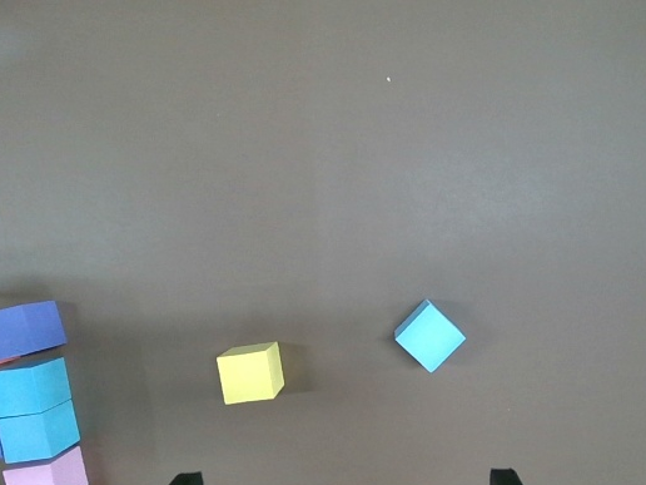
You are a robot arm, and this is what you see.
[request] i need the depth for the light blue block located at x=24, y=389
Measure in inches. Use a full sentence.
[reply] The distance from the camera to the light blue block located at x=24, y=389 is 23.6in.
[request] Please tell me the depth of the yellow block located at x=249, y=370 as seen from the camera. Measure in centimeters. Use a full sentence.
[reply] Relative to the camera, the yellow block located at x=249, y=370 sits at a depth of 58.7cm.
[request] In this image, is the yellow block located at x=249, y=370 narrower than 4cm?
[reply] No
